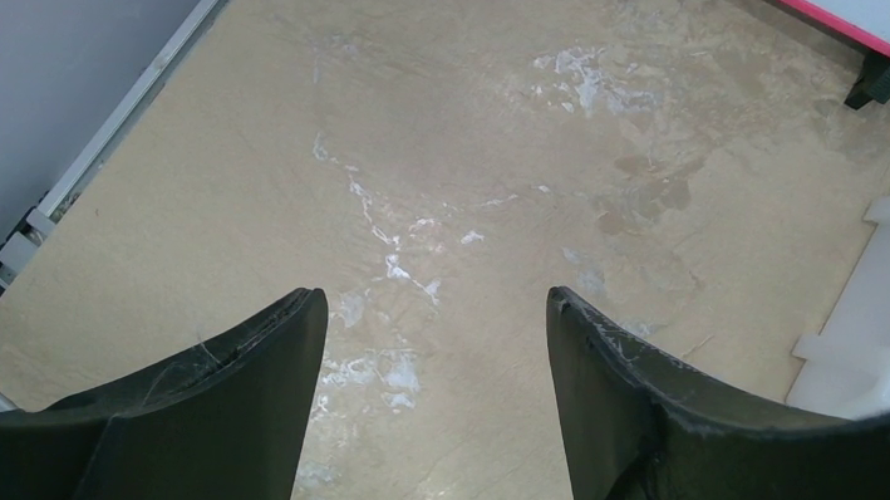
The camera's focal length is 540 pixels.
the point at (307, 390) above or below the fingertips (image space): Below.
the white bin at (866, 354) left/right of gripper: Right.
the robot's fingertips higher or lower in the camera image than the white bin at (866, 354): Higher.
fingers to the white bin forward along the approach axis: 3.6 cm.
